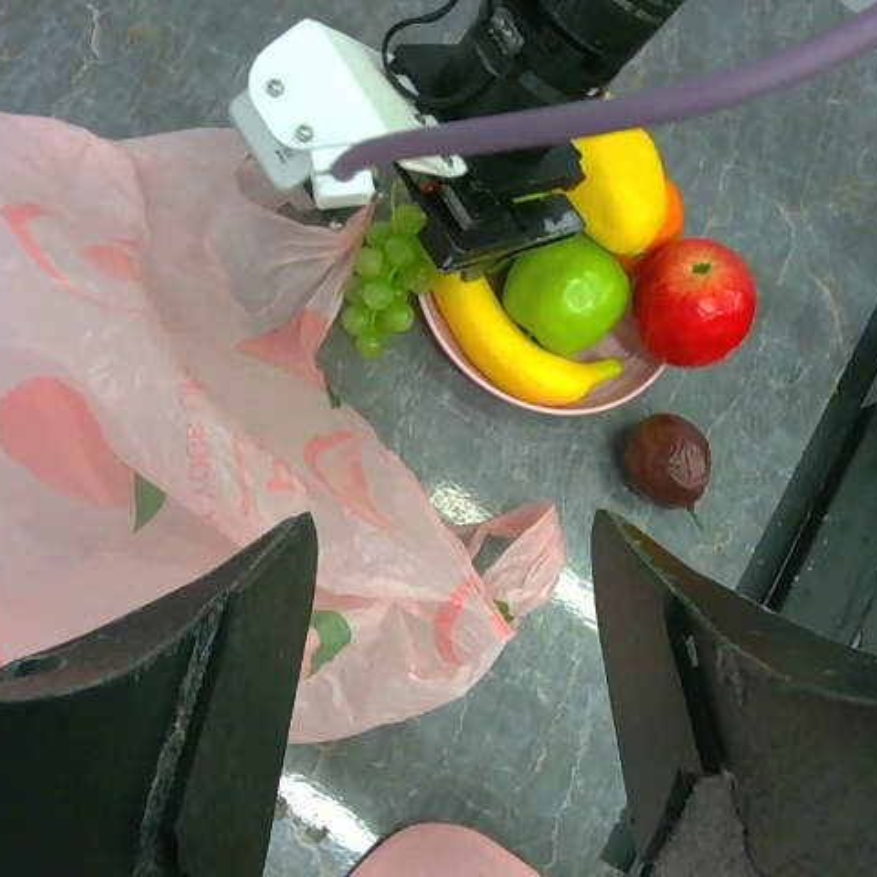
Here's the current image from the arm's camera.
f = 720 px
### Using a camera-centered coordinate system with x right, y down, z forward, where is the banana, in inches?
(1.7, -1.7, 18.0)

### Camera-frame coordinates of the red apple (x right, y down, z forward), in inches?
(5.7, -3.4, 17.1)

